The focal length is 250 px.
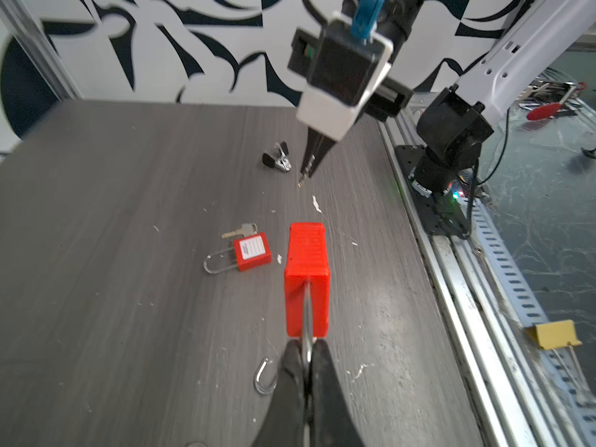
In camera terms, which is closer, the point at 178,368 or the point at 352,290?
the point at 178,368

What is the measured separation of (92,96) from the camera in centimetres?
62.8

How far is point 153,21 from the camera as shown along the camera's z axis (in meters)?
0.510

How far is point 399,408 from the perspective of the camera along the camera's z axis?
0.875ft

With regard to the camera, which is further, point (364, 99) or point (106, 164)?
point (106, 164)

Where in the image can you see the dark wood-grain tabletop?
(93, 271)

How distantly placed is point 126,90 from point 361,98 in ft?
2.347

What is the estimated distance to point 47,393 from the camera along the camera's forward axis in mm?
268

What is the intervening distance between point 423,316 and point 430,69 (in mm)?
567

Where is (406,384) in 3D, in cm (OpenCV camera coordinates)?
(12.1, 16.6, 27.9)

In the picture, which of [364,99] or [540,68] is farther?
[540,68]

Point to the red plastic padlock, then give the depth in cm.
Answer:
(308, 278), 10.8 cm

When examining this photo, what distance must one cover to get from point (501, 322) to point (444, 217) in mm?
152

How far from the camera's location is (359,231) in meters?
0.391

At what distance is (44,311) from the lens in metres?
0.312

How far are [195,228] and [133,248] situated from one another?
84mm

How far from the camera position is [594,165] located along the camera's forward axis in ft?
1.600

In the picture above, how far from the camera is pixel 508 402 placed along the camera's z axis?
0.884 ft

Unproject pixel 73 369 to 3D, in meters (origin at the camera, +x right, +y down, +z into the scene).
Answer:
(-0.239, 0.145, 0.280)
